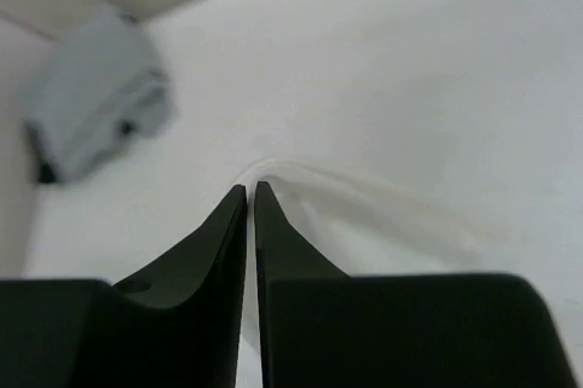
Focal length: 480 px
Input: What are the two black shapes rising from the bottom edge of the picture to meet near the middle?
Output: Gripper fingers
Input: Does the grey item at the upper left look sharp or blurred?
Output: The grey item looks blurred.
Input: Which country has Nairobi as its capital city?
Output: Kenya
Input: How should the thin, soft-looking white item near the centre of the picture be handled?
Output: Pinch gently and lift slowly
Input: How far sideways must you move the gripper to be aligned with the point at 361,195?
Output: 87 mm to the right
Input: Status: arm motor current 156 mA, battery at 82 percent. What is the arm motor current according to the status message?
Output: The arm motor current is 156 mA.
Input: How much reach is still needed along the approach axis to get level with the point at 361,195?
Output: About 142 mm
